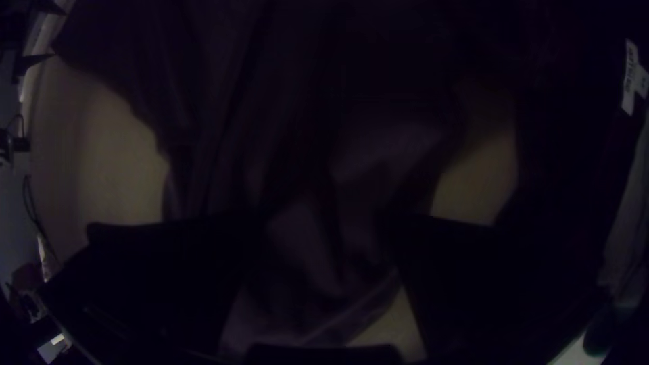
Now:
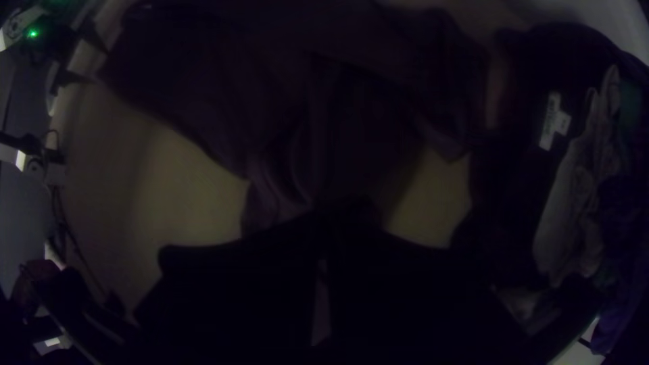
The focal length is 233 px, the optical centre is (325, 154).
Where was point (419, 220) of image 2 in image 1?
[450, 206]
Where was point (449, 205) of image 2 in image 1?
[491, 183]
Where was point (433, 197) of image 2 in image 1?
[471, 170]
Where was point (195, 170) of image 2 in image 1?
[127, 137]
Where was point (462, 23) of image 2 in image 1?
out of view
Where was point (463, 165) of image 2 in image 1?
[508, 125]
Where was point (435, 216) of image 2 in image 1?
[472, 199]
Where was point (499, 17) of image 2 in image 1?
out of view
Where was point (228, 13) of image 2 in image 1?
out of view
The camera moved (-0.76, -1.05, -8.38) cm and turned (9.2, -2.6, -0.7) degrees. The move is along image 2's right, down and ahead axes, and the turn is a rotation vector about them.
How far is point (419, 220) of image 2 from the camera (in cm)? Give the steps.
Same point in image 1: (450, 206)
Lens distortion: too large to triangulate
Estimated depth ≈ 19.5 cm
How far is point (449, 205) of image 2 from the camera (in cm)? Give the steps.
Same point in image 1: (491, 183)
Lens distortion: too large to triangulate
Estimated depth ≈ 19.3 cm
